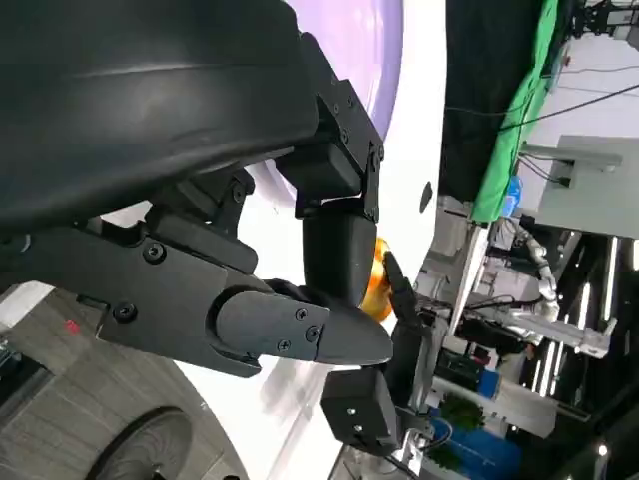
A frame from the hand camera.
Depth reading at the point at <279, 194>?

It's about 27.2 cm away.

